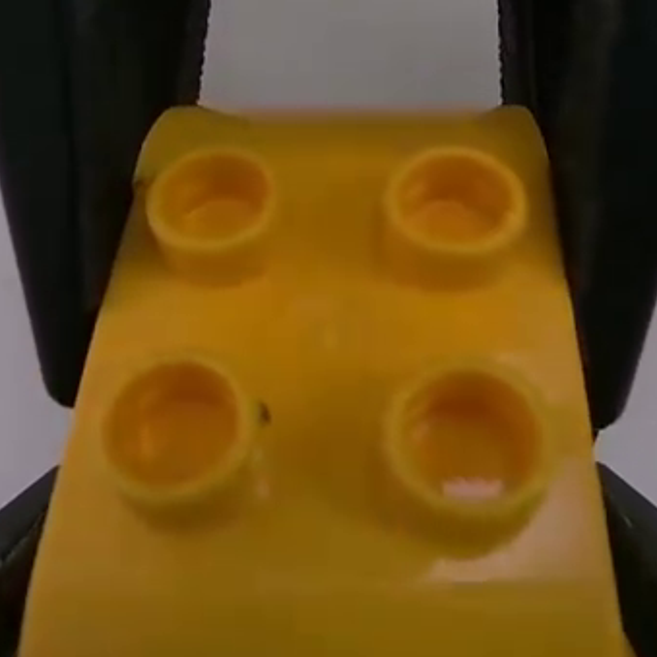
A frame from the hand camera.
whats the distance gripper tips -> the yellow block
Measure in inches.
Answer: Roughly 1.8 in.
